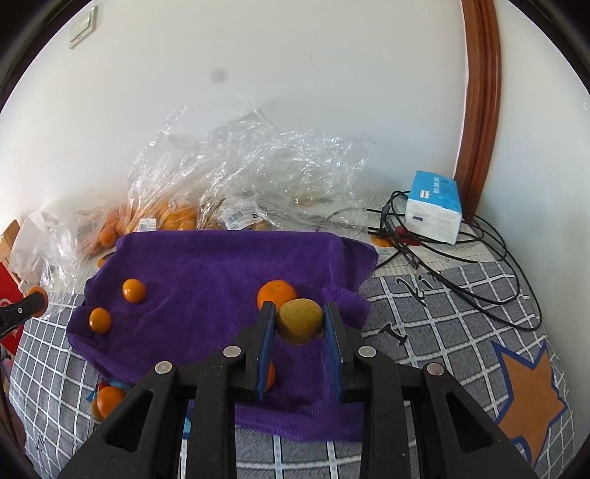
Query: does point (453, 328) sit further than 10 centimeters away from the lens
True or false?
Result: true
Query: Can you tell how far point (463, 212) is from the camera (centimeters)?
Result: roughly 38 centimeters
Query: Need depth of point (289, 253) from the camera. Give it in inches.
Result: roughly 11 inches
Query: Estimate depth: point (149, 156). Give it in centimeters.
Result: roughly 30 centimeters
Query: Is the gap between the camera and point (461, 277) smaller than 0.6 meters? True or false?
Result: true
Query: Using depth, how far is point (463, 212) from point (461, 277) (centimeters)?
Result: roughly 22 centimeters
